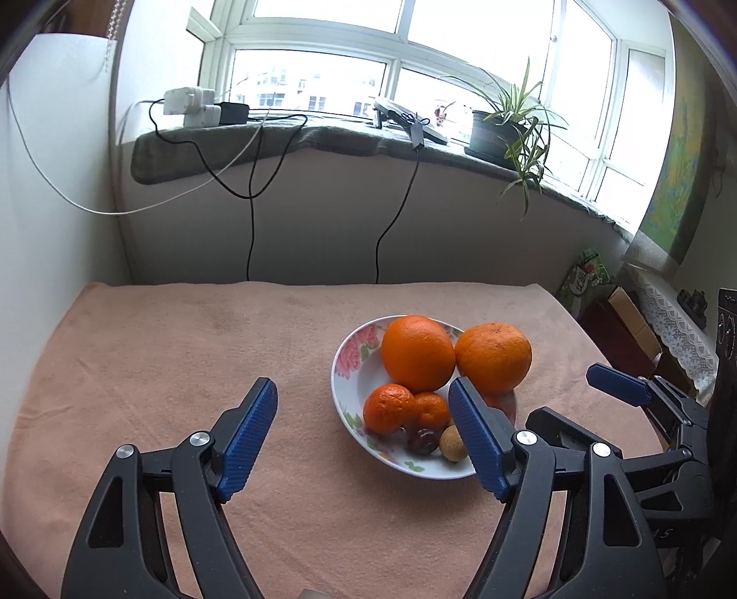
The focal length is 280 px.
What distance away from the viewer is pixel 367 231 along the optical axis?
19.28 inches

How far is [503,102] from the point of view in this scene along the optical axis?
490 mm

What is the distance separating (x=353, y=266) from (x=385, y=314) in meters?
0.20

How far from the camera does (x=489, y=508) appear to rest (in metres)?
0.17

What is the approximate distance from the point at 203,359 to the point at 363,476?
18.6 centimetres

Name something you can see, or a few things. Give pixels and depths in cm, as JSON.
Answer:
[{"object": "big round orange", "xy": [417, 352], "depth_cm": 22.8}, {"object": "white floral porcelain bowl", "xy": [350, 364], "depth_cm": 25.0}]

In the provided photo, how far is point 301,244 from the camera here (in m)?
0.47

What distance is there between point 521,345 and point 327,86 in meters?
1.21

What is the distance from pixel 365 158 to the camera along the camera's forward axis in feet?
1.35

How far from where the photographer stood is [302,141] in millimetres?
364

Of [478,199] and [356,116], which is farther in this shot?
[356,116]

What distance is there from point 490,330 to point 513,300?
0.25 metres

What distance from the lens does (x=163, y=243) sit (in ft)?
1.32

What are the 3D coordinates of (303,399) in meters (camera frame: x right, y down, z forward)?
(-0.053, 0.082, 0.238)

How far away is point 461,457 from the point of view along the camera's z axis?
179mm

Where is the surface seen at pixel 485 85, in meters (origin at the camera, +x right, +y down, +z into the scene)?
(0.577, -1.042, 0.943)

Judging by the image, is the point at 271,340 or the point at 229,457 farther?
the point at 271,340

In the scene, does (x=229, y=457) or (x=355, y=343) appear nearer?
(x=229, y=457)
